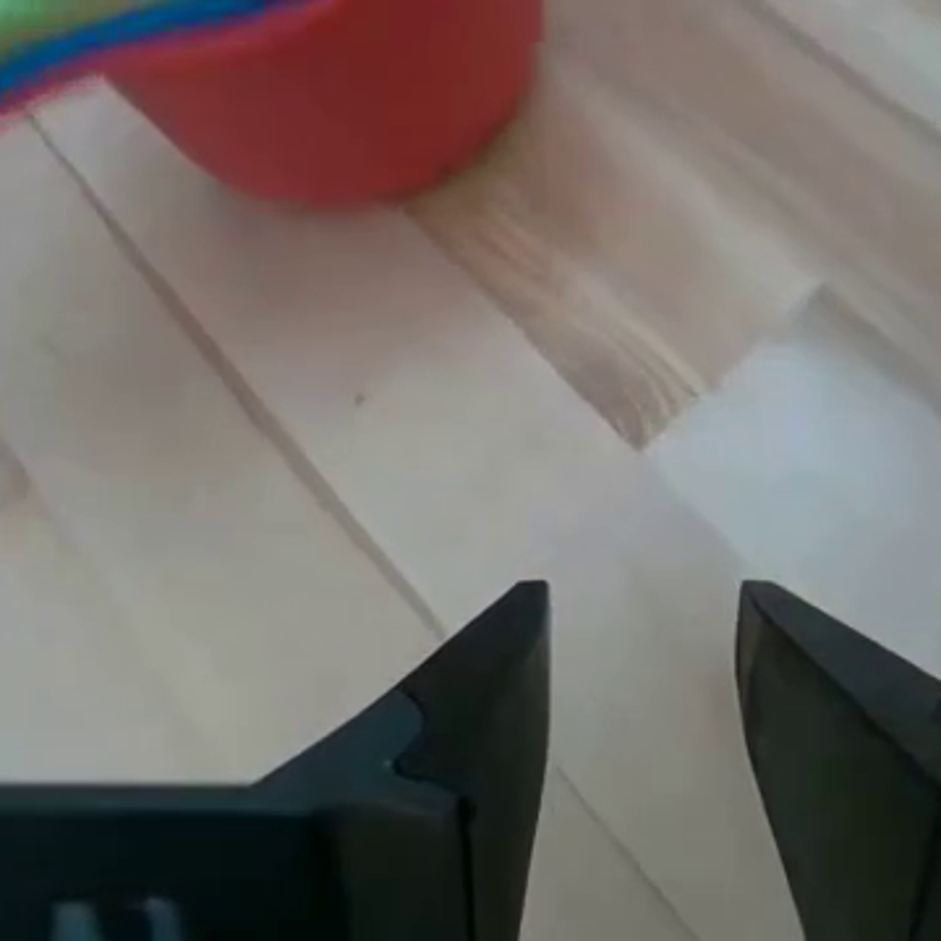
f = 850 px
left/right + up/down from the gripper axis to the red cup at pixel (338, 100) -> Left: 4.5 centimeters, up: 6.4 centimeters.
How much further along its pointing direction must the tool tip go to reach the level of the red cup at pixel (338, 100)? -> 4.4 centimeters.
